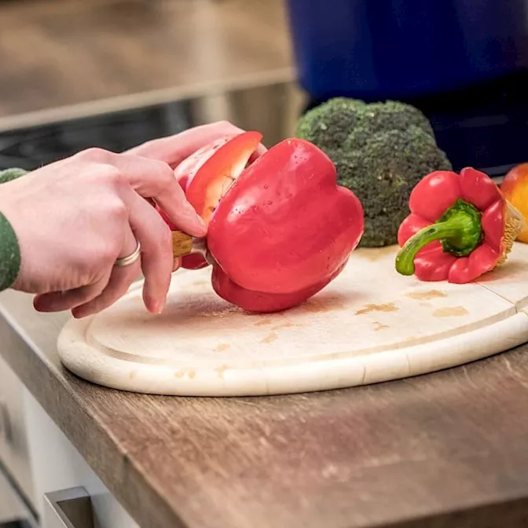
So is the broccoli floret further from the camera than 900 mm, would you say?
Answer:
yes
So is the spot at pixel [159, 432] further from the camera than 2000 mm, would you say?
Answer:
no
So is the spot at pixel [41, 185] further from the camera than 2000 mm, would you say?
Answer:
no
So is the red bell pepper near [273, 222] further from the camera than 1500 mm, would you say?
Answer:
no
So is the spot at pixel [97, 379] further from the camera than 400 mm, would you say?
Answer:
yes
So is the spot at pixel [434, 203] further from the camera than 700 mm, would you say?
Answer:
yes
